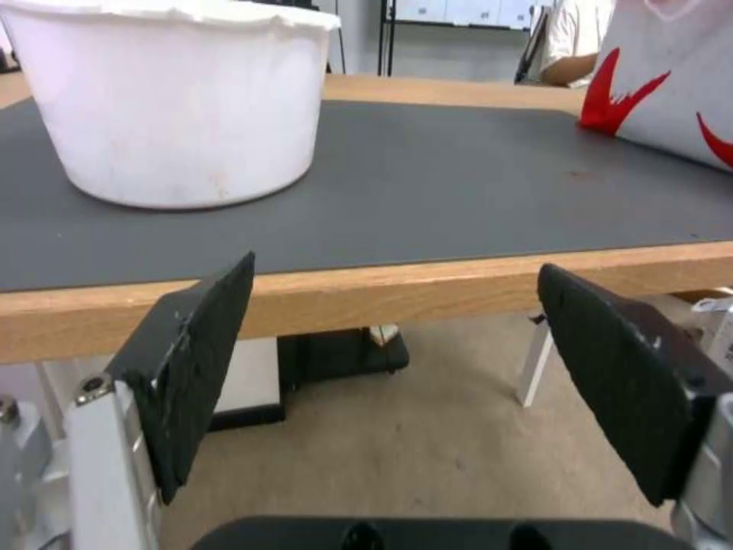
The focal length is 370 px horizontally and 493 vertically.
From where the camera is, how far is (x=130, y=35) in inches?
8.00

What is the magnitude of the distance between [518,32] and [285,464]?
121.66 inches

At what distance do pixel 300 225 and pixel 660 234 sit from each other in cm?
29.6

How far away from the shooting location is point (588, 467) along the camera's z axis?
43.02 inches

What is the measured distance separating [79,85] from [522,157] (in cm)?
40.7

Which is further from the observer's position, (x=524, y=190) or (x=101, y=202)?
(x=524, y=190)

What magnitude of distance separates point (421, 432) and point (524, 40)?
2.910m

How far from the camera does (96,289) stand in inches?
8.08

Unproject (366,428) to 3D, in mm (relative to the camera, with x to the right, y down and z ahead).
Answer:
(4, 344, 1127)

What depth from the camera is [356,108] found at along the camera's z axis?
1.742 feet

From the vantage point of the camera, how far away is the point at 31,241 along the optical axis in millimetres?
226

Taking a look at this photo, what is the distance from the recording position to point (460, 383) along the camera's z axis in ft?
4.255

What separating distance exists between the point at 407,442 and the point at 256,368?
1.539ft

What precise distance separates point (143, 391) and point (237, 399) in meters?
1.093

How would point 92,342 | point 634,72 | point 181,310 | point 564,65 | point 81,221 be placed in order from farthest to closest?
1. point 564,65
2. point 634,72
3. point 81,221
4. point 92,342
5. point 181,310

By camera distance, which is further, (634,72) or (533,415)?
(533,415)

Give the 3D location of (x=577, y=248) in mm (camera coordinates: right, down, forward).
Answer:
(162, -16, 282)

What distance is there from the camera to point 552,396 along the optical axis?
1295 mm

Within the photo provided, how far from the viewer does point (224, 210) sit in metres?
0.277

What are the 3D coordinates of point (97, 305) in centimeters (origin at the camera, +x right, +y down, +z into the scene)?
(-14.6, 1.2, 20.0)

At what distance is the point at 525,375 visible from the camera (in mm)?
1253

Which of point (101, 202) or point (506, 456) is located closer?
point (101, 202)

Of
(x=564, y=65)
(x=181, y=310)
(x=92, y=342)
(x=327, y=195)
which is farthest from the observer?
(x=564, y=65)
